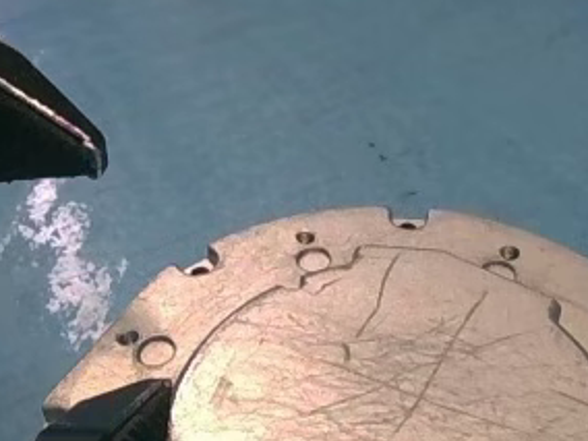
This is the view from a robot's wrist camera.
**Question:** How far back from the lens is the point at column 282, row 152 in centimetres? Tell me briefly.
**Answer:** About 23.2 centimetres.

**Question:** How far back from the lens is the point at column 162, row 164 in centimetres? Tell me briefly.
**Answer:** About 23.4 centimetres.

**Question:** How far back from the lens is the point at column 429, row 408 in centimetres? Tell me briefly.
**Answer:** About 9.7 centimetres.

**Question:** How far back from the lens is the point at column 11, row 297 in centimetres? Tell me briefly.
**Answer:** About 19.5 centimetres.

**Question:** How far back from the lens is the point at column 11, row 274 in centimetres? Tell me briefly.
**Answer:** About 20.3 centimetres.

